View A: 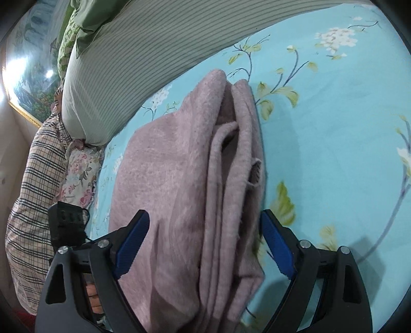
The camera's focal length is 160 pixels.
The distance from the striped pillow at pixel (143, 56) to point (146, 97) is 128 mm.
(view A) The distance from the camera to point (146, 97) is 396 mm.
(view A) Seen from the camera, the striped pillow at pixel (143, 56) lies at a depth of 289 mm.
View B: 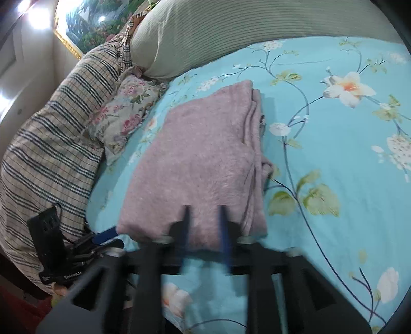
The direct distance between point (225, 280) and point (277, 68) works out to 410 mm.
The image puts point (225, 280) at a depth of 133 mm.
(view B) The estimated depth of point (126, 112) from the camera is 582 mm.
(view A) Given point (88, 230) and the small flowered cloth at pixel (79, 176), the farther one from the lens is the small flowered cloth at pixel (79, 176).
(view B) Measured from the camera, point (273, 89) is 269 mm away.
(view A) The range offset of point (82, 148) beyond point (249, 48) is 500 mm.
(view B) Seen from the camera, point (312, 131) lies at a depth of 179 mm.
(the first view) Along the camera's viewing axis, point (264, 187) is 97 mm out.
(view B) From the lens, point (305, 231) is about 119 mm away.
